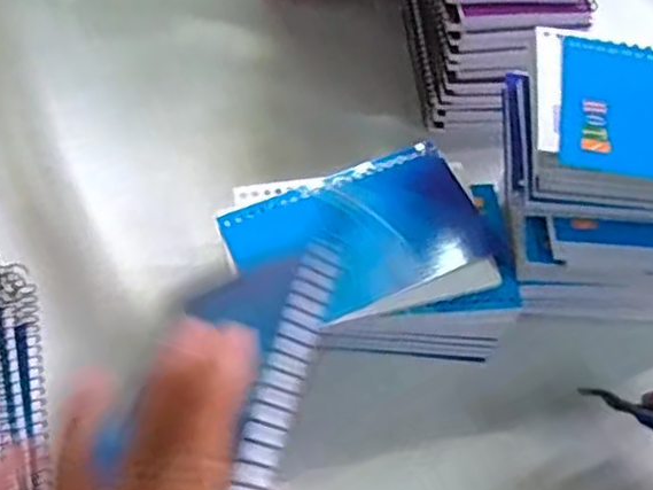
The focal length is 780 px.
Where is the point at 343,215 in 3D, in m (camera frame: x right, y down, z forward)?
(0.010, -0.016, 0.408)

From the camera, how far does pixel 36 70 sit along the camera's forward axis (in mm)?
554

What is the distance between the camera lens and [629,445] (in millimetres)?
400

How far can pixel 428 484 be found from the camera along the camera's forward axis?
0.39 m

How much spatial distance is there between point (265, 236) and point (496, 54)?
0.606 feet

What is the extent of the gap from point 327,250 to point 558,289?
0.397ft

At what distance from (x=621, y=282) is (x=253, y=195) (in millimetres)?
199

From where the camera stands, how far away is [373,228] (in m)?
0.40

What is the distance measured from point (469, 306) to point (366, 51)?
0.26m

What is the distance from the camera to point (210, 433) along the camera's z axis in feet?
0.66

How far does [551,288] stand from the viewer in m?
0.40

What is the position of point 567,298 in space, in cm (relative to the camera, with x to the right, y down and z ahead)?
(12.7, 2.8, 39.9)

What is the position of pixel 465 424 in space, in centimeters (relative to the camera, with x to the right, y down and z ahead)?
(7.3, 9.3, 40.0)

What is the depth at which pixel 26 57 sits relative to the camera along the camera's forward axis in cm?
55.9

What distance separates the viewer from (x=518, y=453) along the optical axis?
15.55 inches

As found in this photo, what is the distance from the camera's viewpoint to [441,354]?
0.40m

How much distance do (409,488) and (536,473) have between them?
0.07 meters
